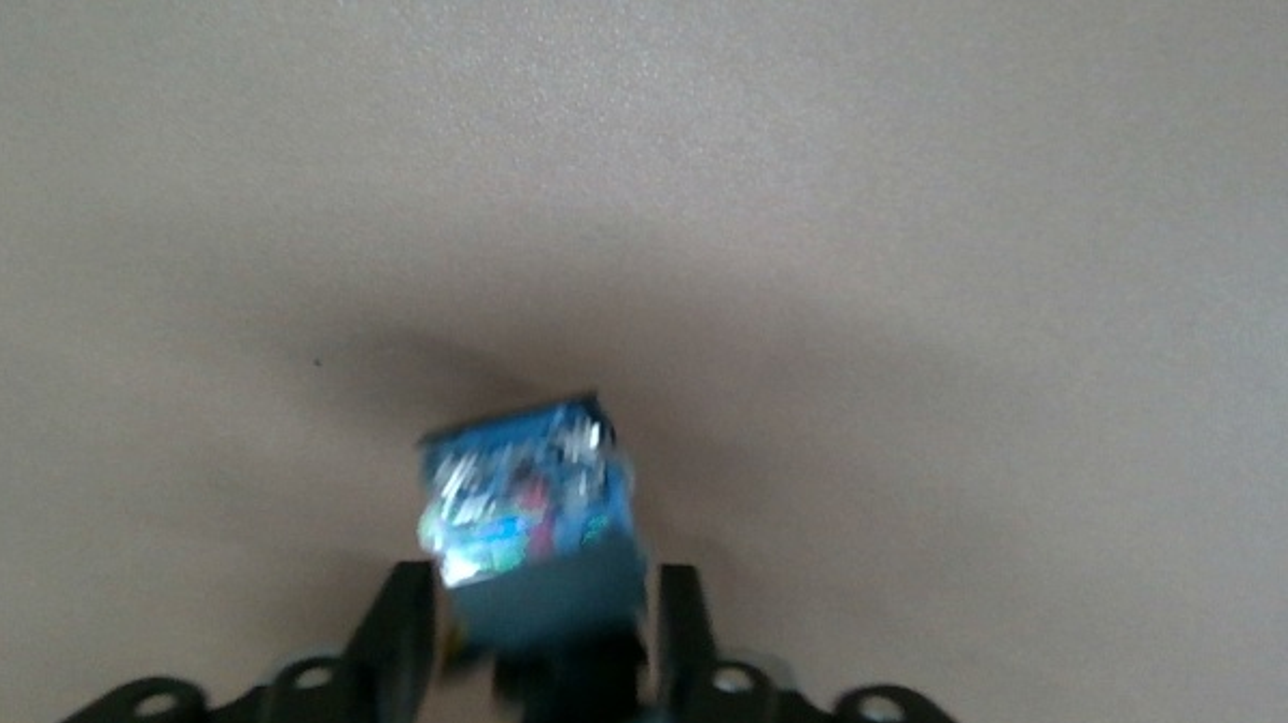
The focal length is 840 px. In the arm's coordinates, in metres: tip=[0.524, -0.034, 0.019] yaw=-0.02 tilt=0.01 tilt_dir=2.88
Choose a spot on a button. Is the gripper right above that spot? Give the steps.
Button: at (524, 513)
Where the gripper would land: (549, 614)
Gap right in the picture ≈ -0.002 m
Gap up in the picture ≈ 0.029 m
Picture right, in the arm's axes = (cos(yaw), sin(yaw)) = (cos(-0.02), sin(-0.02)) = (1.000, -0.020)
Picture up, in the arm's axes = (-sin(yaw), cos(yaw)) = (0.020, 1.000)
Move = gap right × picture right + gap up × picture up = -0.002 × (1.000, -0.020) + 0.029 × (0.020, 1.000) = (-0.001, 0.029) m
Target = tip + move = (0.524, -0.034) + (-0.001, 0.029) = (0.523, -0.005) m
Distance to move = √((-0.001)² + 0.029²) = 0.029 m
Lined up (within 0.02 m)? 0.029 ≥ 0.02, so no
